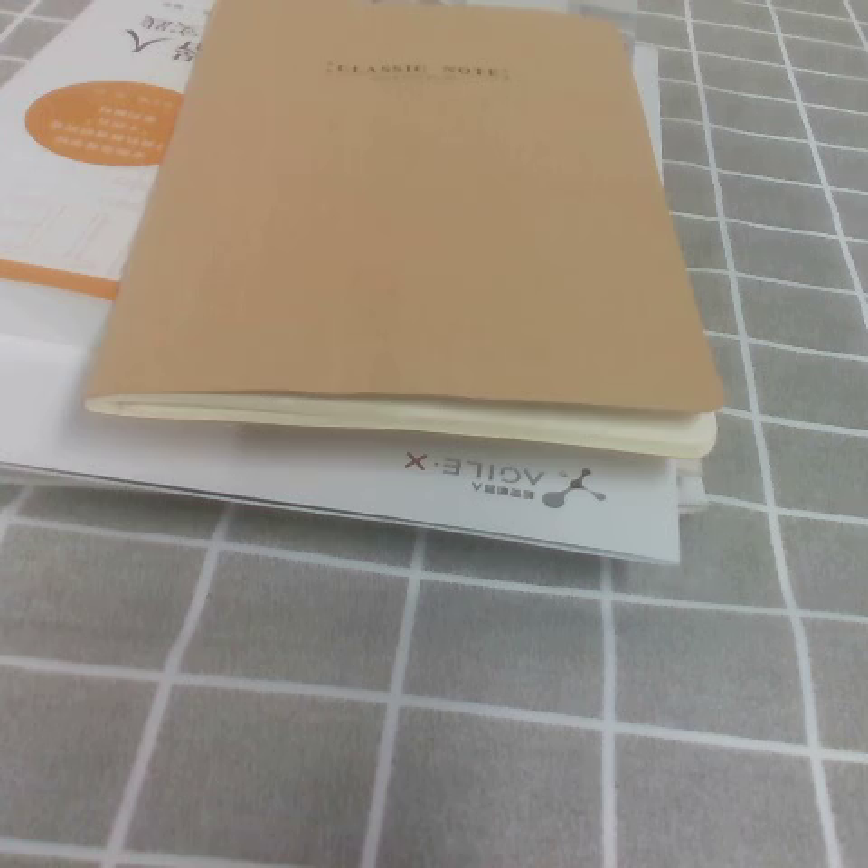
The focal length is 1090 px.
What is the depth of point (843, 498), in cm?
31.4
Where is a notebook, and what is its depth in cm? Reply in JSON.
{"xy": [407, 217], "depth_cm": 28.9}
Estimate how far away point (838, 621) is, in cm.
27.9
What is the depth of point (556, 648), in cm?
25.9
